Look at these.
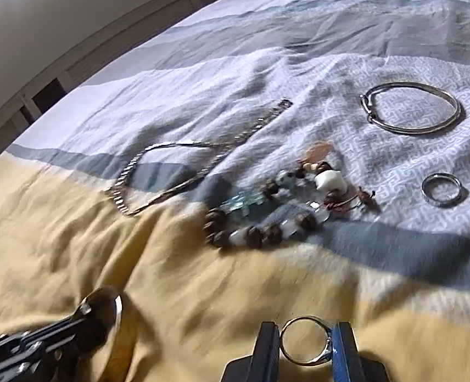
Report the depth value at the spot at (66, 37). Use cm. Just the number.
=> 112.9
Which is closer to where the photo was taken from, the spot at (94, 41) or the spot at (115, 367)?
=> spot at (115, 367)
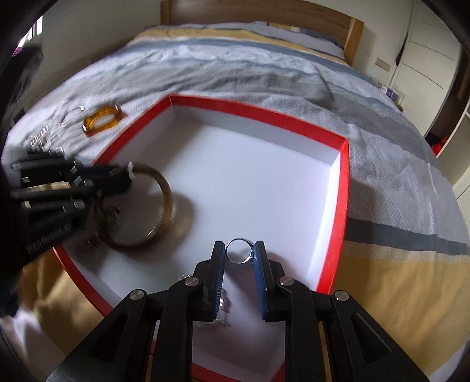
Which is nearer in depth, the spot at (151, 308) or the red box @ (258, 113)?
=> spot at (151, 308)
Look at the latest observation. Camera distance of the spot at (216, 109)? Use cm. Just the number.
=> 17.6
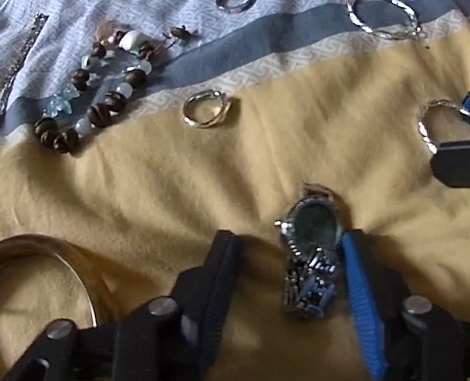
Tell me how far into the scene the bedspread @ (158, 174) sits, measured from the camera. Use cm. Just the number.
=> 13.0
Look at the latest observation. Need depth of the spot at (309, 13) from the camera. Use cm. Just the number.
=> 16.0
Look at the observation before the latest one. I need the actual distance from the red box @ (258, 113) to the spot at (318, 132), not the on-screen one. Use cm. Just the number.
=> 6.0
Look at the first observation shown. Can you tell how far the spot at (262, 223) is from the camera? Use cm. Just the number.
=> 17.3
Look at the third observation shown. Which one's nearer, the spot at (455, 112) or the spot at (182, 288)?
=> spot at (182, 288)
